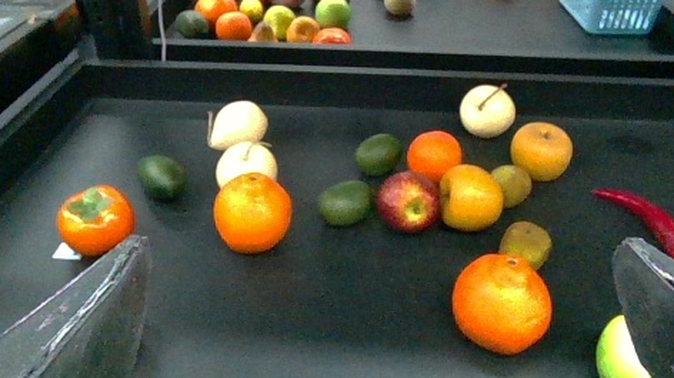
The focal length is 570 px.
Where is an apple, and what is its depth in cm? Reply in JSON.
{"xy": [409, 196], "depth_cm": 72.0}
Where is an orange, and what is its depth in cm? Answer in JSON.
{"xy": [500, 298], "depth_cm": 56.0}
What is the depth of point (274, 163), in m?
0.80
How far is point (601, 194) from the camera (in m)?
0.81
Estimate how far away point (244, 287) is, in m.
0.67
